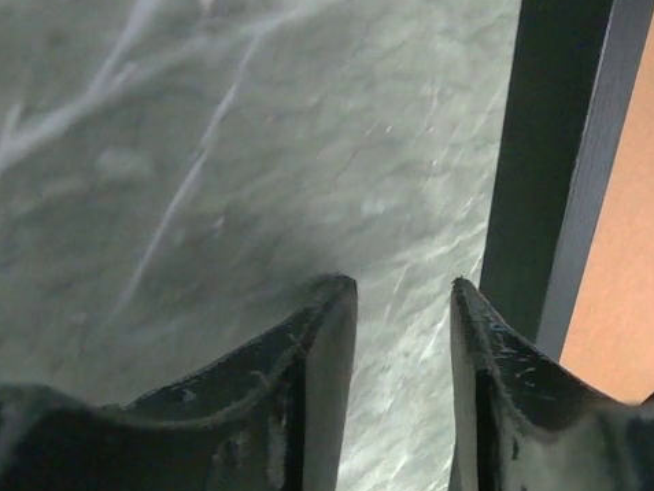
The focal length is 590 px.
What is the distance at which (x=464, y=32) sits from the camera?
132mm

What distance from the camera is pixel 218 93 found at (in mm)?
108

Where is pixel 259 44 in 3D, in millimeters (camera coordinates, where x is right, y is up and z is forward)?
(-12, 36, 107)

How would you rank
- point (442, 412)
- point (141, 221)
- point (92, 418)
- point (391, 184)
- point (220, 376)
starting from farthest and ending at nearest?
point (442, 412), point (391, 184), point (141, 221), point (220, 376), point (92, 418)

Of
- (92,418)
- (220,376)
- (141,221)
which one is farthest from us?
(141,221)

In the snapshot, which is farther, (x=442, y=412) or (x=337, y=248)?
(x=442, y=412)

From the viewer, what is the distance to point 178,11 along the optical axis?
0.097 meters

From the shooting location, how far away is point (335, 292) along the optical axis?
0.129 metres

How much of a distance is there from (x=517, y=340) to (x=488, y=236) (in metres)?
0.085

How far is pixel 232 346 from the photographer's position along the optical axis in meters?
0.142

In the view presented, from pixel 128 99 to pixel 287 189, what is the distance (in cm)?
3.8

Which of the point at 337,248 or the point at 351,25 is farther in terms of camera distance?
the point at 337,248

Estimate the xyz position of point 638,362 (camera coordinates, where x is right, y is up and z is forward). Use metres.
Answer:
(0.158, -0.060, 0.283)

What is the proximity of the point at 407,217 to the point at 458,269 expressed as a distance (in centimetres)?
3.6

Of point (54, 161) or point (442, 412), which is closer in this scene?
point (54, 161)

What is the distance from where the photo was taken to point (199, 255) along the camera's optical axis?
4.88 inches

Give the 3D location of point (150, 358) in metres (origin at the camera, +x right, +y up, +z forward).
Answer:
(-0.036, -0.023, 0.130)

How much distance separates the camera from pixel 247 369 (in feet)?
0.296

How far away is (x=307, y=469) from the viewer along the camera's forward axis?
0.091m

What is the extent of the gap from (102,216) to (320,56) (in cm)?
4.9

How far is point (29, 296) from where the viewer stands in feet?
0.358

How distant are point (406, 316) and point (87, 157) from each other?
0.338 ft

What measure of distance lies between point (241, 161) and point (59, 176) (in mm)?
31
